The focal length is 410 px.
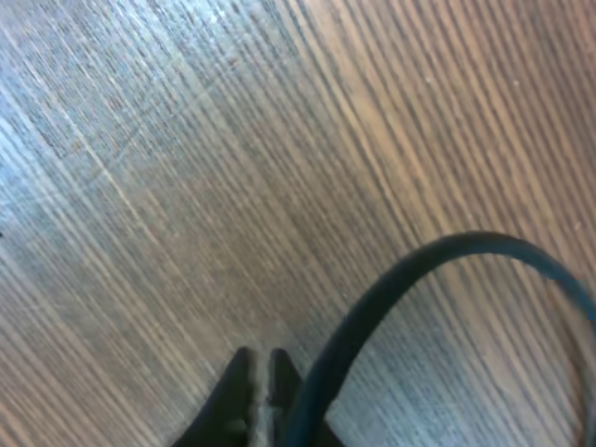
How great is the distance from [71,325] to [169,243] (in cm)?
3.7

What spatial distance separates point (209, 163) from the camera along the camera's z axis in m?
0.10

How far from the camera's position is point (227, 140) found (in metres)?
0.10

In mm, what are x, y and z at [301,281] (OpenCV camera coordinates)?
(1, 15, 109)

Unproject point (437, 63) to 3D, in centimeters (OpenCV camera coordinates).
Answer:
(3.4, -3.9, 10.1)

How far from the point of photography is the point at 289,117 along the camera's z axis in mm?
101

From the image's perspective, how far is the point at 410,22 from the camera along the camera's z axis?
0.10m

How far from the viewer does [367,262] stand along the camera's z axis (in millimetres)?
109

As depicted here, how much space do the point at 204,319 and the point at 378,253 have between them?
5.0cm

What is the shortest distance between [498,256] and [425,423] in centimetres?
5.2

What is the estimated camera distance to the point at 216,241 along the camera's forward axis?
105 millimetres

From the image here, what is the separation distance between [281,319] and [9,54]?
0.10 m

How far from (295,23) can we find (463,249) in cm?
7.1

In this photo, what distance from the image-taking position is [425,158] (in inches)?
4.15

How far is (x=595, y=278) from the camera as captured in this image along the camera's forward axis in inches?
4.50

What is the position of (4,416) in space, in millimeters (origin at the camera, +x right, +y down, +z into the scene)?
(-85, 56, 110)

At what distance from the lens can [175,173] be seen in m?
0.10

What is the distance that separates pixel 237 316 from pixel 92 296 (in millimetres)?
40
